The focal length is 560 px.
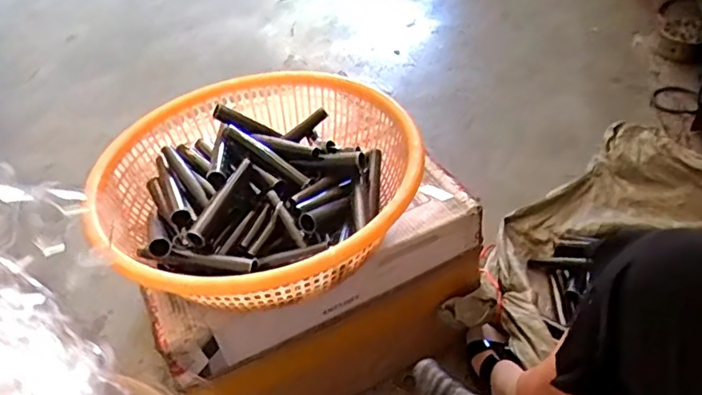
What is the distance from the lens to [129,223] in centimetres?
75.4

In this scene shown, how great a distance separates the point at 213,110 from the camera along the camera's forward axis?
32.20 inches

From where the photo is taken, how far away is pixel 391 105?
732 mm

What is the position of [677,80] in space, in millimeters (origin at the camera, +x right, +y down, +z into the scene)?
(894, -321, 1533)

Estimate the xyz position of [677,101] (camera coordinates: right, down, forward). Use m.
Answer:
(0.790, -0.233, 1.354)

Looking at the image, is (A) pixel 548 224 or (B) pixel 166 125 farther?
(A) pixel 548 224

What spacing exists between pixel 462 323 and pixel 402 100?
73.3cm

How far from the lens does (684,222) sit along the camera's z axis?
101.2cm

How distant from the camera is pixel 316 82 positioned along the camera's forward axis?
819mm

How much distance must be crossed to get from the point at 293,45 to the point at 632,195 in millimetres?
1028

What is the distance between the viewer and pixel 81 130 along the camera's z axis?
4.462ft

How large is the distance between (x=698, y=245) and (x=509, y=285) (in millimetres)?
481

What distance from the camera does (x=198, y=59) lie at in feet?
5.455

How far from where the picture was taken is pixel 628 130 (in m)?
1.162

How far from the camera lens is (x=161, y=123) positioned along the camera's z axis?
31.03 inches

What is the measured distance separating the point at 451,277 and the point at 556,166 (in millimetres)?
559

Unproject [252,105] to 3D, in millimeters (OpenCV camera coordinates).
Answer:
(-148, -138, 842)

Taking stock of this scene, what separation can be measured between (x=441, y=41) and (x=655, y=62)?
0.561 meters

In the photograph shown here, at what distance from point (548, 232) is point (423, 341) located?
375 mm

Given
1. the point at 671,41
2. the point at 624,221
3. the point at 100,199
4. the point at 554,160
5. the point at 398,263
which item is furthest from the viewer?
the point at 671,41

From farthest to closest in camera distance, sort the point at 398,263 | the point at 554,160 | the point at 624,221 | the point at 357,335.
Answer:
the point at 554,160 > the point at 624,221 > the point at 357,335 > the point at 398,263

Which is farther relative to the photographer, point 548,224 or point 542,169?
point 542,169

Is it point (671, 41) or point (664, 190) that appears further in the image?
point (671, 41)
